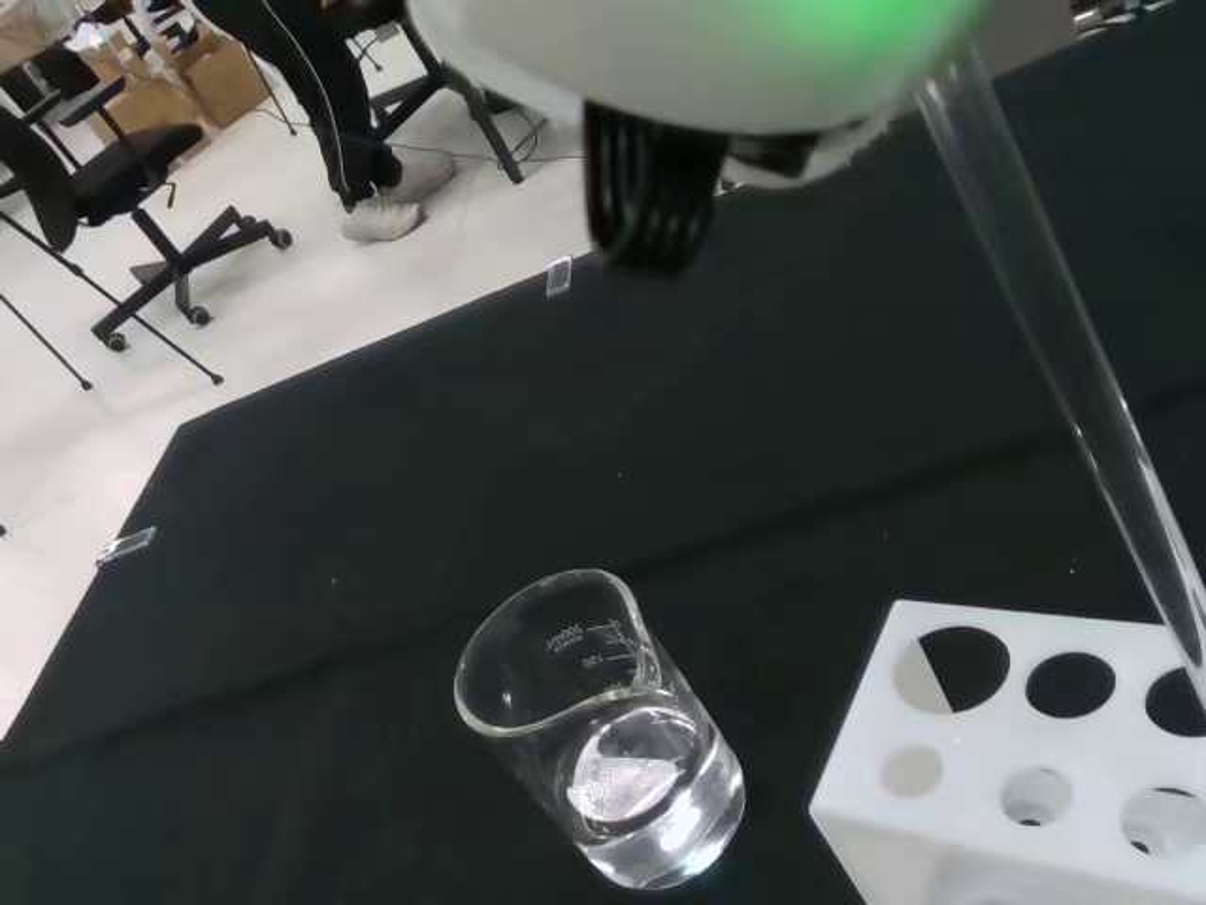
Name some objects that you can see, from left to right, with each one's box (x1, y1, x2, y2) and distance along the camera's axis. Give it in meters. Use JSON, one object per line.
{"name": "black office chair", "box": [6, 47, 292, 353], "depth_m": 3.375}
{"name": "cardboard box", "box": [89, 79, 209, 160], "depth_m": 5.166}
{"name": "cardboard box", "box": [155, 23, 269, 128], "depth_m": 5.266}
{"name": "glass beaker", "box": [454, 569, 744, 890], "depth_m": 0.422}
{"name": "white test tube rack", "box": [810, 601, 1206, 905], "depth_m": 0.276}

